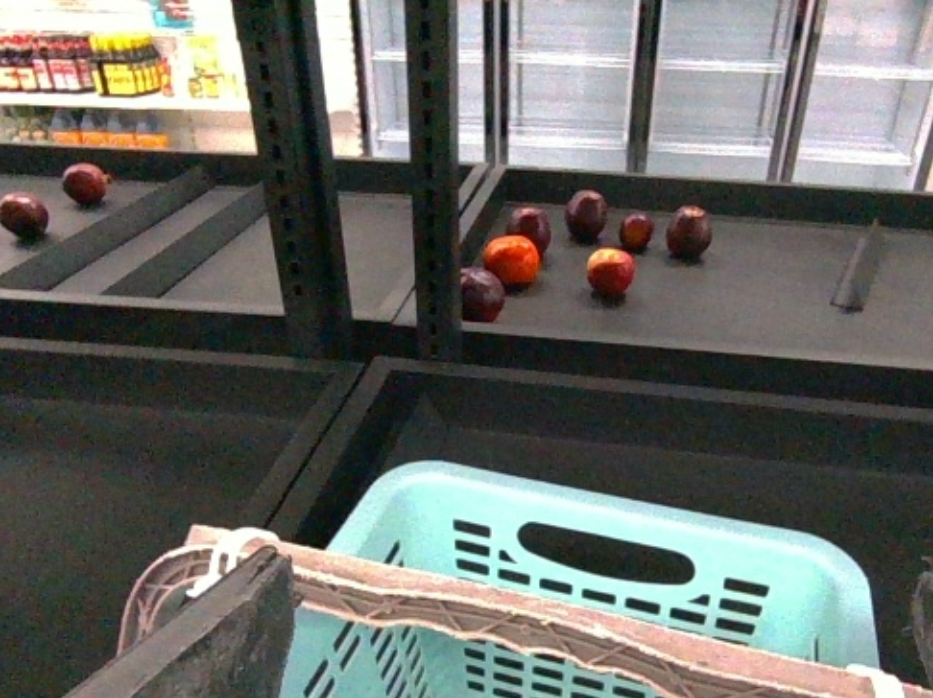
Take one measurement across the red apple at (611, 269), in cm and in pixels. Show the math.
Actual size: about 8.0 cm
Endpoints: (611, 248), (611, 298)
Size in the image = 298 - 248 = 50 px
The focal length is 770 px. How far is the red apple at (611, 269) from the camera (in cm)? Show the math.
Distance = focal length * actual size / size in the image = 770 * 8.0 / 50 = 123.2 cm
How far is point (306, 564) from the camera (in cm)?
27.2
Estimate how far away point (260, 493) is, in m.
0.669
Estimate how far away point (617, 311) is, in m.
1.191
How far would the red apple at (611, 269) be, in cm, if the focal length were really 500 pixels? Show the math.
Distance = focal length * actual size / size in the image = 500 * 8.0 / 50 = 80.0 cm
